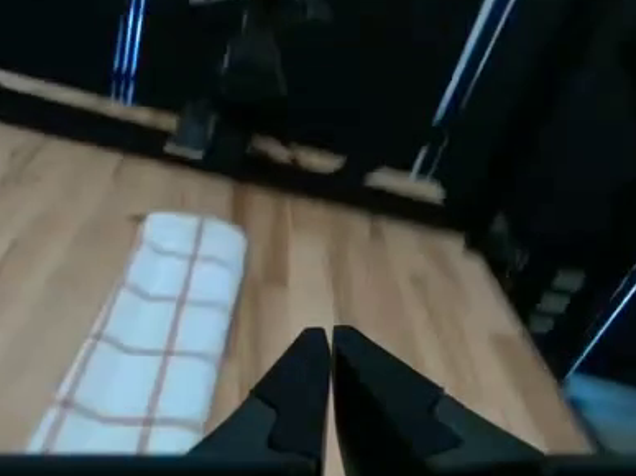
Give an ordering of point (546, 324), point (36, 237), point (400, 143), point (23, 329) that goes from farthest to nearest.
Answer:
point (400, 143) → point (546, 324) → point (36, 237) → point (23, 329)

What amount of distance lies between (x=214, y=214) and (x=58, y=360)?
0.924ft

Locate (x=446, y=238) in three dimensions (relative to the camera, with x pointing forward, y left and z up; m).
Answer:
(0.721, -0.169, -0.002)

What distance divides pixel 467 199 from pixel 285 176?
0.252 metres

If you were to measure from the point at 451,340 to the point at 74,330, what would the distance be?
0.343 m

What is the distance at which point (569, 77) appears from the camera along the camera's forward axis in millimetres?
639

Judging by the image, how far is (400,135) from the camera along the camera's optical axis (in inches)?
44.73

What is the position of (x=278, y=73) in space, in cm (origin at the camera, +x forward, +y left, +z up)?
(64.5, 4.8, 19.7)

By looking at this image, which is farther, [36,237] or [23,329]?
[36,237]

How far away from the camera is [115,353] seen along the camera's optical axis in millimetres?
393

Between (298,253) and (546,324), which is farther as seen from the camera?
(546,324)

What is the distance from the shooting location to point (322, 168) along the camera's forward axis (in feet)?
2.554

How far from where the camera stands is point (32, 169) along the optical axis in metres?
0.599

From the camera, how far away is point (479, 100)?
3.526ft

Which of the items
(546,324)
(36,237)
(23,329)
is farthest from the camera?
(546,324)

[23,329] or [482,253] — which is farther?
[482,253]

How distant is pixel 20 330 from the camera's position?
391 millimetres

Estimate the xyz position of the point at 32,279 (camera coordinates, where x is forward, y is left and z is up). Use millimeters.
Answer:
(444, 248, -36)

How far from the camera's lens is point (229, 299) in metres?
0.477

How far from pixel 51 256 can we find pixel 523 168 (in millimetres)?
561

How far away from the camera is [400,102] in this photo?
3.646 feet

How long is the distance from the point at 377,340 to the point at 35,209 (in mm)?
372

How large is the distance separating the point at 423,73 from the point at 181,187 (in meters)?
0.624
